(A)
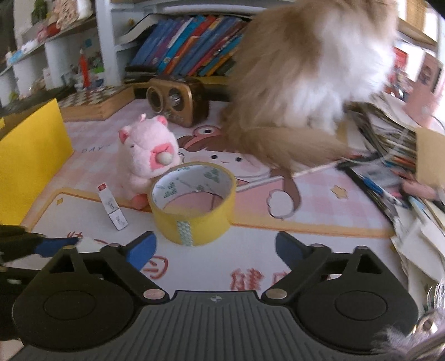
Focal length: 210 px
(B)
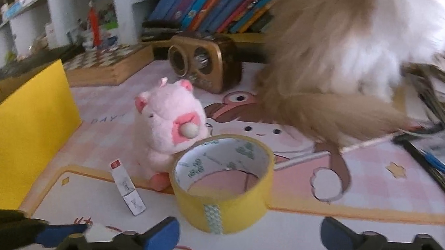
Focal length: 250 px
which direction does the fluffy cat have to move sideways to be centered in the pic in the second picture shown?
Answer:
Left.
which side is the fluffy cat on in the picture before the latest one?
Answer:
Right.
